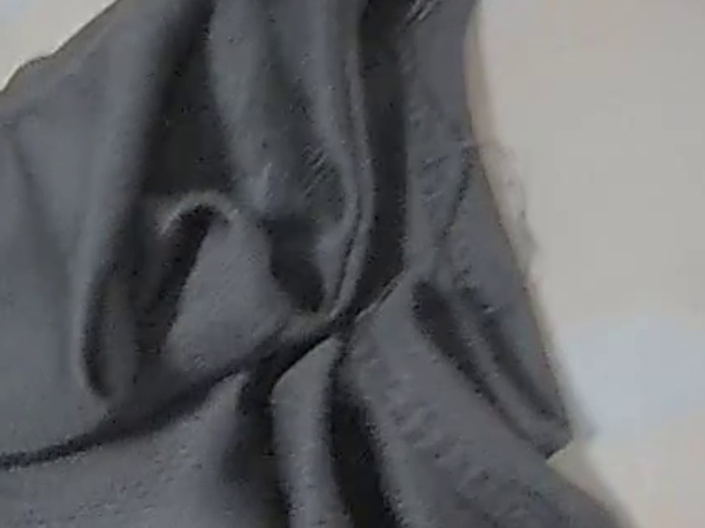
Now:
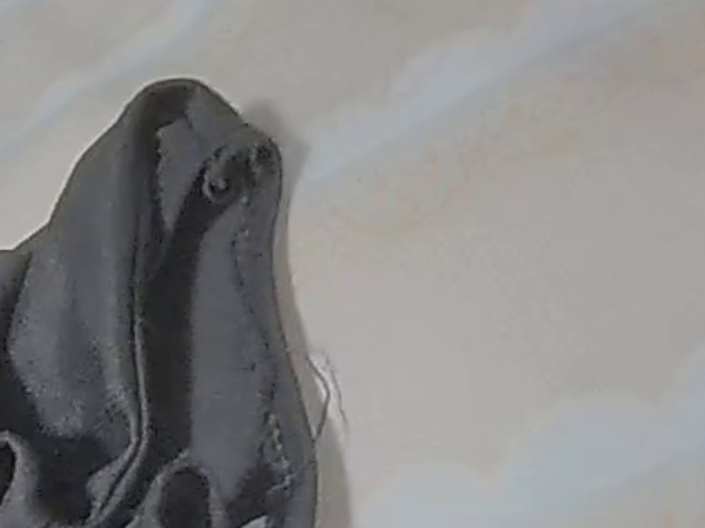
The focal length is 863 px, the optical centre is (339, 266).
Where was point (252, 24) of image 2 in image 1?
out of view
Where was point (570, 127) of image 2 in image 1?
[596, 24]
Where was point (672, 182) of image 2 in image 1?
out of view
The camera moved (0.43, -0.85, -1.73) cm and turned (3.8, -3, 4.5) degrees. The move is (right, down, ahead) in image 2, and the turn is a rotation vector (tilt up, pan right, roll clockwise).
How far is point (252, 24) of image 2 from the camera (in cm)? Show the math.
Same point in image 1: out of view, so can't triangulate
Depth ≈ 21.4 cm
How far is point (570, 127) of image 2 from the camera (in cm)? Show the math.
Same point in image 1: (596, 24)
Lens distortion: too large to triangulate
Depth ≈ 15.1 cm
